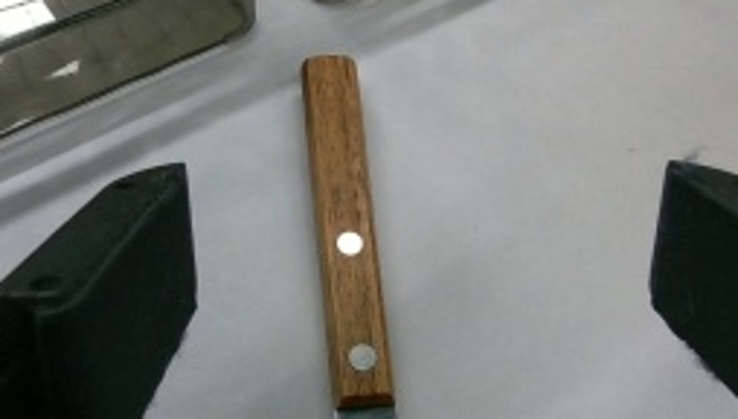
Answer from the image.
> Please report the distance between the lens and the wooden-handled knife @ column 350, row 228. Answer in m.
From where the picture was taken, the wooden-handled knife @ column 350, row 228 is about 0.156 m away.
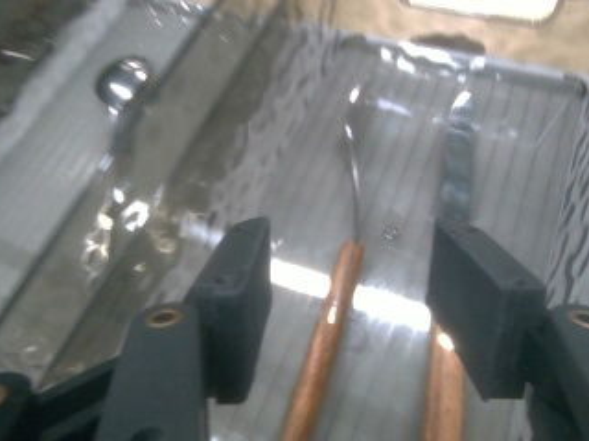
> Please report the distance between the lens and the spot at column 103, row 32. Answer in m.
From where the picture was taken, the spot at column 103, row 32 is about 0.307 m away.
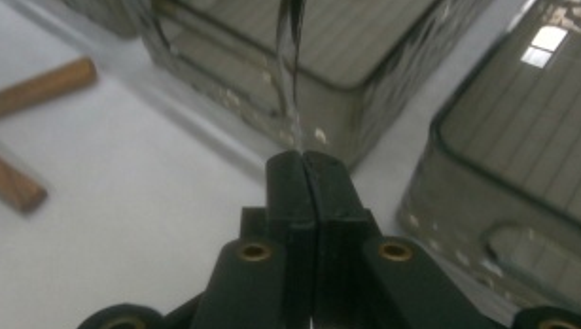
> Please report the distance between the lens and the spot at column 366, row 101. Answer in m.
From where the picture was taken, the spot at column 366, row 101 is about 0.159 m away.
